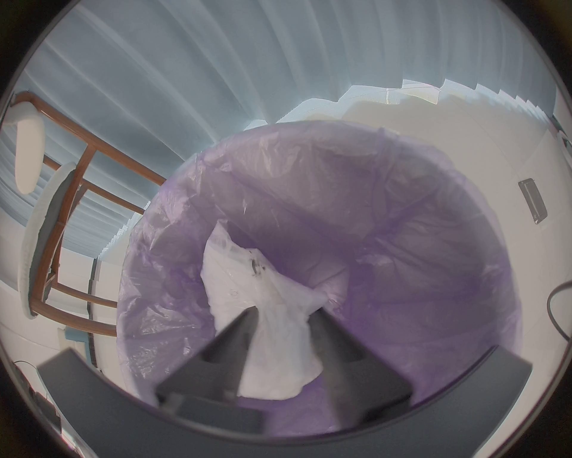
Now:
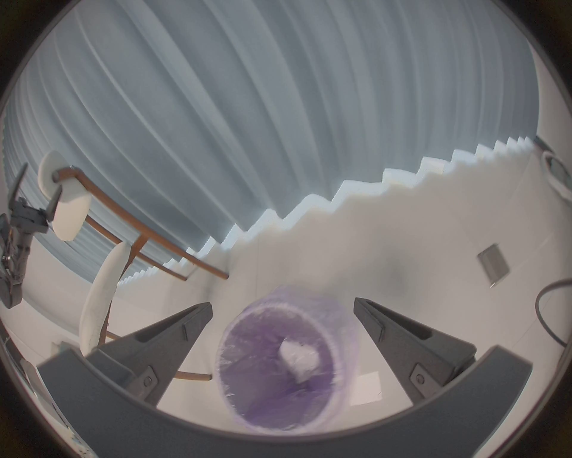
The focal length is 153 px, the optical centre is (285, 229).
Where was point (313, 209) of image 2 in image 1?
[315, 115]
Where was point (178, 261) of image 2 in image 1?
[155, 203]
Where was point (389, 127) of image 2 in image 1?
[408, 27]
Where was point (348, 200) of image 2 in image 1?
[359, 105]
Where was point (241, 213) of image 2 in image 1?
[219, 121]
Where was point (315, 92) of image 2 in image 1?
out of view
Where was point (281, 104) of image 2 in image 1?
out of view
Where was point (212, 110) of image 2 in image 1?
out of view
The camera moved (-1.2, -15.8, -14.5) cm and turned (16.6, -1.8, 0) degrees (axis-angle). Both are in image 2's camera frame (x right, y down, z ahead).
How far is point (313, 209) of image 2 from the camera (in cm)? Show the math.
In image 1: (315, 115)
Lens distortion: too large to triangulate
Depth by eye ≈ 68.9 cm
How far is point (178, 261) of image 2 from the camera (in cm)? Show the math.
In image 1: (155, 203)
Lens distortion: too large to triangulate
Depth by eye ≈ 91.5 cm
